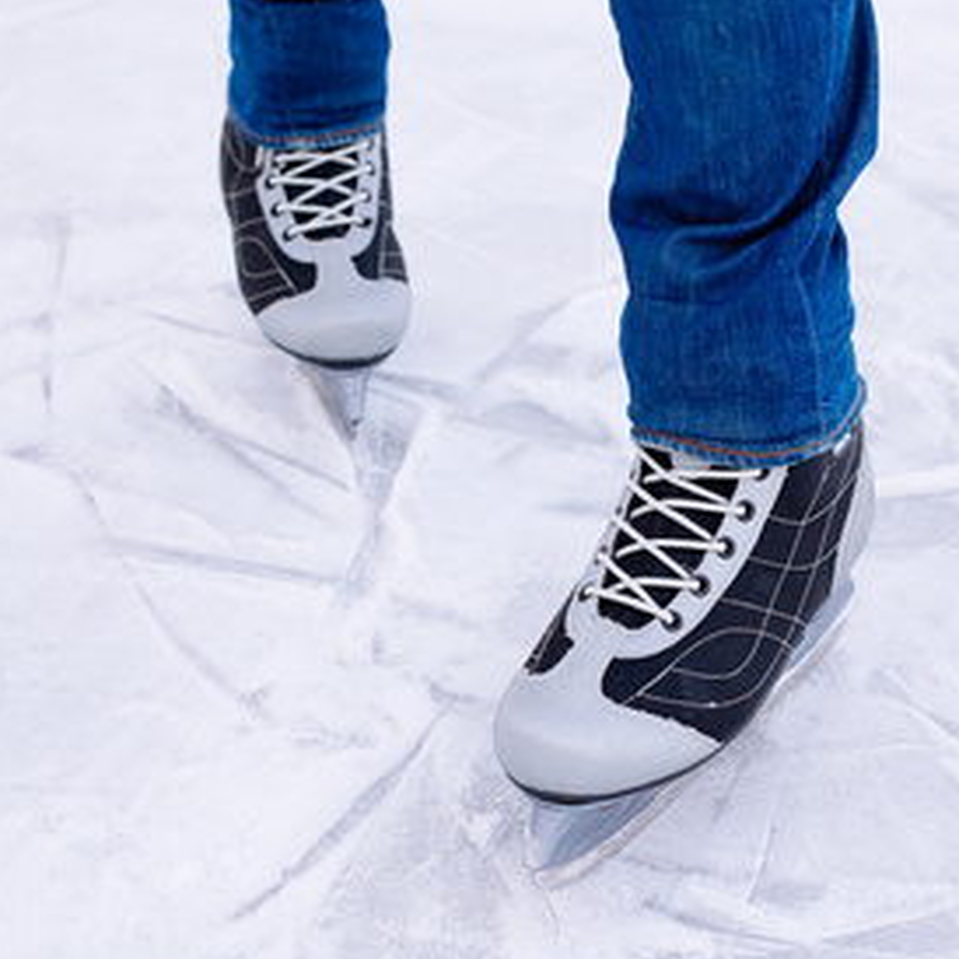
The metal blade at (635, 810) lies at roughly 104.0 cm from the camera.
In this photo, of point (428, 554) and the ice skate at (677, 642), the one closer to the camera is the ice skate at (677, 642).
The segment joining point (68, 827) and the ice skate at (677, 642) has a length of 29.1 cm.
